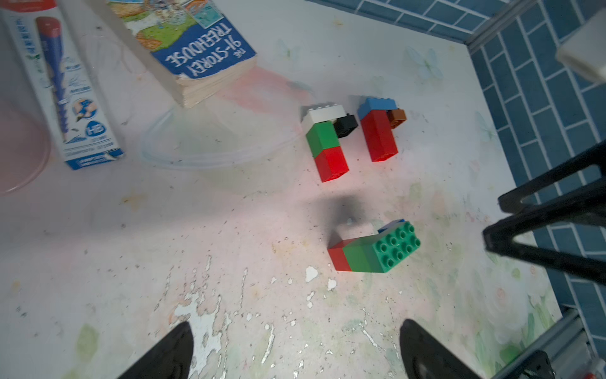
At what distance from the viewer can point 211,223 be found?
0.855 feet

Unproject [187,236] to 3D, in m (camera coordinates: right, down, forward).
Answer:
(-0.127, 0.037, 0.248)

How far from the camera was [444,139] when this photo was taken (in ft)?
1.568

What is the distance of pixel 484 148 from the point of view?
1.764 feet

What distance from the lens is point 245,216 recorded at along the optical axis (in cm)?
27.7

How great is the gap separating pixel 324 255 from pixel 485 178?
47.7cm

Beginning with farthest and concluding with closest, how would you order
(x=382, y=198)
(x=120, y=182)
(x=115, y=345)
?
1. (x=382, y=198)
2. (x=120, y=182)
3. (x=115, y=345)

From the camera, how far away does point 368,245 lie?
0.750ft

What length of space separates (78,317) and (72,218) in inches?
3.54

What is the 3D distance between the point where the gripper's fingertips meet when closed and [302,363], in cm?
21.9

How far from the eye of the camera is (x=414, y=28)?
550 millimetres

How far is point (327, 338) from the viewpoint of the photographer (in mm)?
285

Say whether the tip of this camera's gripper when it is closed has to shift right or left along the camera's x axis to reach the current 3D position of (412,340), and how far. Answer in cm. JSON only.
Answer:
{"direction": "right", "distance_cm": 4.5}

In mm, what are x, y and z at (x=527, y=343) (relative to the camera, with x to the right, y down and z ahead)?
(485, 274, 442)

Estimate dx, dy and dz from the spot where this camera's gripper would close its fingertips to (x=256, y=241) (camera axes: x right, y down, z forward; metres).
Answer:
(-0.052, -0.004, 0.181)

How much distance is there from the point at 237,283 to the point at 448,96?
2.036ft

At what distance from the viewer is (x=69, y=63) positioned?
0.227m

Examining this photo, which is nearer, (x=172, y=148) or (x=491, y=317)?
(x=172, y=148)

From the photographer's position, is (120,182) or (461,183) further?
(461,183)

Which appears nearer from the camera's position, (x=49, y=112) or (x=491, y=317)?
(x=49, y=112)

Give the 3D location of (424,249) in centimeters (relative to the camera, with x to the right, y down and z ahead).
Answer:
(23.2, 7.9, 38.2)

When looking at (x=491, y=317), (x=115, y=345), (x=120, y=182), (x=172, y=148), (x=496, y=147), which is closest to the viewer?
(x=115, y=345)

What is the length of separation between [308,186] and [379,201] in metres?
0.134

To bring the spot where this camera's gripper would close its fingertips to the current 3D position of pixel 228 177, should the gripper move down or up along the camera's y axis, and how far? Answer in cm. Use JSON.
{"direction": "up", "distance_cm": 8.1}

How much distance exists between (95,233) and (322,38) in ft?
1.467

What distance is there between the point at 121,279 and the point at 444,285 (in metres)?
0.483

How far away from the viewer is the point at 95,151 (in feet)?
0.723
